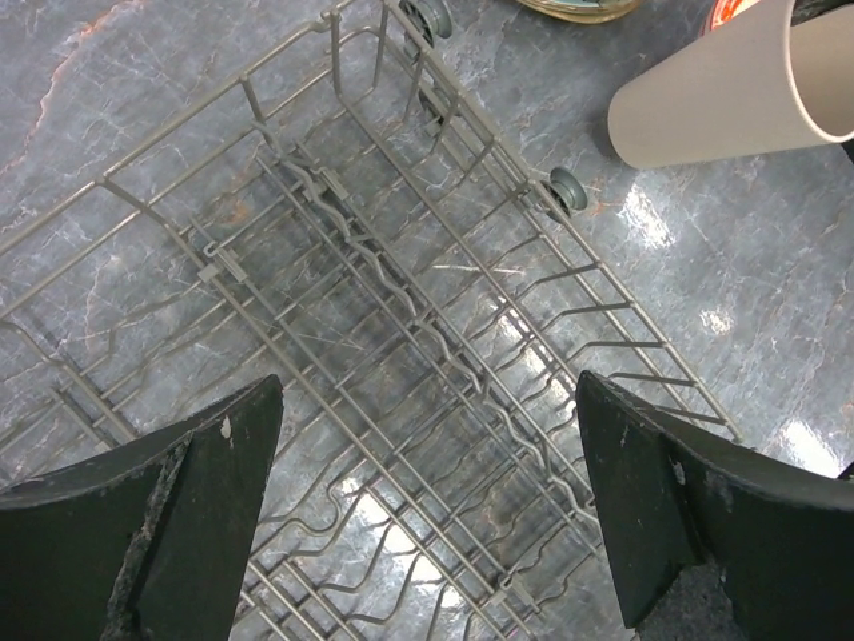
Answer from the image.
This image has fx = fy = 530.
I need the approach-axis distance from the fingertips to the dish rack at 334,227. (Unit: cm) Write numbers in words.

twenty centimetres

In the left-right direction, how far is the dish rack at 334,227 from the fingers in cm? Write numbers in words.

left seven centimetres

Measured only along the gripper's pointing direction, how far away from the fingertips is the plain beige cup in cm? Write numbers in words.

eighteen centimetres

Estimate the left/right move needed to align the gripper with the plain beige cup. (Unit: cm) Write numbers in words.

right seventeen centimetres

